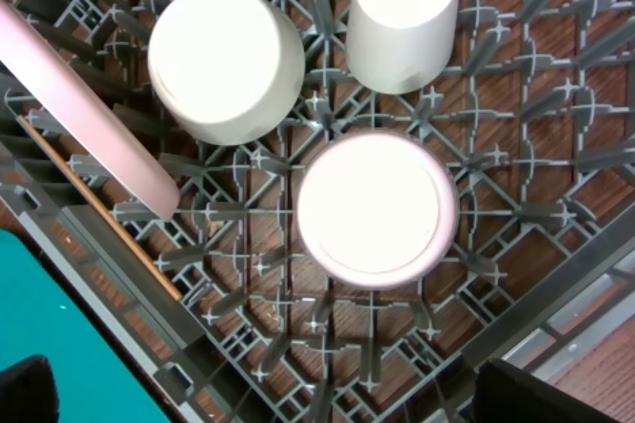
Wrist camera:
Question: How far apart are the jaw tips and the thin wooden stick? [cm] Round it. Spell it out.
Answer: Forty-two centimetres.

